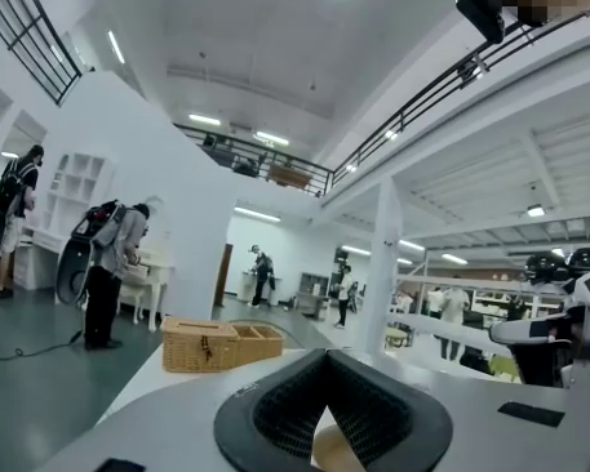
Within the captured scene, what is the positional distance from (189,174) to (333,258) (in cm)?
428.5

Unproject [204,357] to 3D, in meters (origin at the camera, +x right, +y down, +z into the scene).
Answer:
(-0.214, 0.272, 0.384)

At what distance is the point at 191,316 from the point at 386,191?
297.3 centimetres

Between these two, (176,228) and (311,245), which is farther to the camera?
(311,245)

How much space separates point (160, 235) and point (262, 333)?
8.122 feet

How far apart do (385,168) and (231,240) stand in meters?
4.051

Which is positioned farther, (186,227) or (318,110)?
(318,110)

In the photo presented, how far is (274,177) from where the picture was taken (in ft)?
15.368

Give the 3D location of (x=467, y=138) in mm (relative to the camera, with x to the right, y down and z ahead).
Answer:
(1485, -917, 1257)

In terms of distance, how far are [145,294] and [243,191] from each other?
3097mm

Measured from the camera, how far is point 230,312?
11.091 ft

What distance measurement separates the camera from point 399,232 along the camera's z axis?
209.4 cm

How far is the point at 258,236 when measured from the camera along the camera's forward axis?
529.5cm

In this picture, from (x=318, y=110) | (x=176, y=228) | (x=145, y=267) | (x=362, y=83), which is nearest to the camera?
(x=145, y=267)

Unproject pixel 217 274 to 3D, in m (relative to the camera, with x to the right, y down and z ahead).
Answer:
(-1.047, 0.496, 2.546)

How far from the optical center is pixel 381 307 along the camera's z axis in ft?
6.256

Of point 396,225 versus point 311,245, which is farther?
point 311,245

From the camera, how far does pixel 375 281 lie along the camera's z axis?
200.3cm

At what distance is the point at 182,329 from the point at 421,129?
96.58 inches

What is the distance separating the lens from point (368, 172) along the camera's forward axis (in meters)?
2.778

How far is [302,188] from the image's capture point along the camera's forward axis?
4885mm

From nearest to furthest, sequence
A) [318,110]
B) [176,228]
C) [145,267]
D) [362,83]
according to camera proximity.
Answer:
1. [145,267]
2. [176,228]
3. [362,83]
4. [318,110]

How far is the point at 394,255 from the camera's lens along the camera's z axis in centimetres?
203.6
